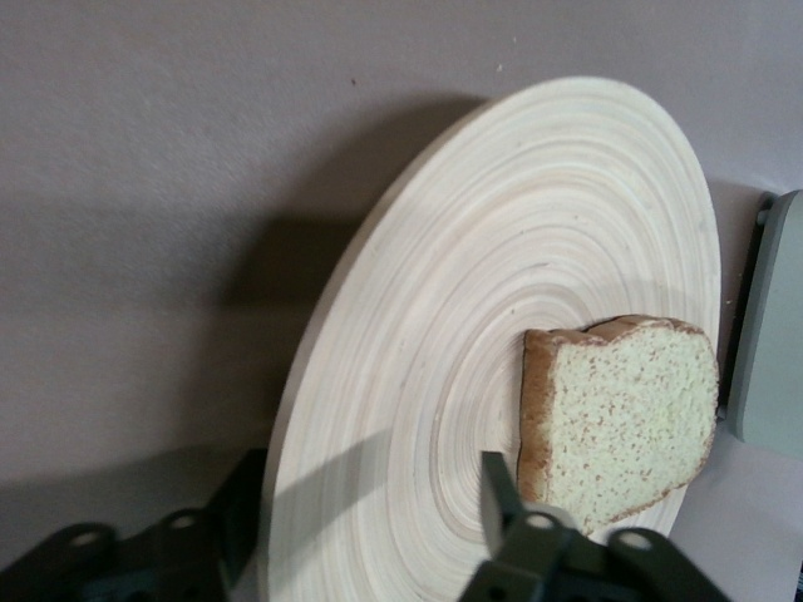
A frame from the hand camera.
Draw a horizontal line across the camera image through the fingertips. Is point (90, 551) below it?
Yes.
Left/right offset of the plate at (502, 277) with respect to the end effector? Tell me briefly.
About 5.0 cm right.
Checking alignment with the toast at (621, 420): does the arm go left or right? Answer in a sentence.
I'd say right.
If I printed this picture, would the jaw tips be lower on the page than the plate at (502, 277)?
Yes.
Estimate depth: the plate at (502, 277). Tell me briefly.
Depth: 19.9 cm.
